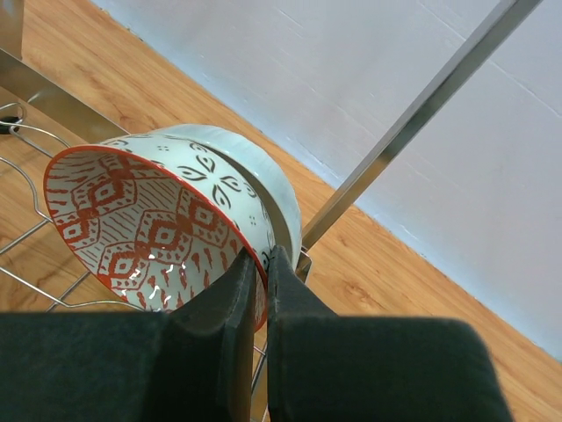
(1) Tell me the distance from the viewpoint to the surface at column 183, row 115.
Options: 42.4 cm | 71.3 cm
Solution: 42.4 cm
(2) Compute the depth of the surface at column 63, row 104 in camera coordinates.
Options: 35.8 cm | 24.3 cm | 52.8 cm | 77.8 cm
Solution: 24.3 cm
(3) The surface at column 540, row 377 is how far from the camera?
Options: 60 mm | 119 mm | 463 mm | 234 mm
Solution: 463 mm
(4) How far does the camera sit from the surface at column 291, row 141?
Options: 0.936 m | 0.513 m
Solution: 0.513 m
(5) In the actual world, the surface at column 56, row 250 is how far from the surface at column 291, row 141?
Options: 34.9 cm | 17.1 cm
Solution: 34.9 cm
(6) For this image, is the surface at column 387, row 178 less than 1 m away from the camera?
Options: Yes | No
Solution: Yes
